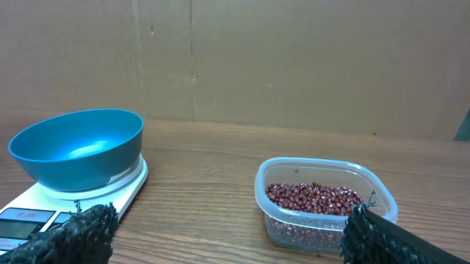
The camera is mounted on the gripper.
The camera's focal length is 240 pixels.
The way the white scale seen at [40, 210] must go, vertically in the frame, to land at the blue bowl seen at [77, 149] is up.
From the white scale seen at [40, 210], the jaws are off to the right as seen in the photo.
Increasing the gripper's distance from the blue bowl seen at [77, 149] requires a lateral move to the right.
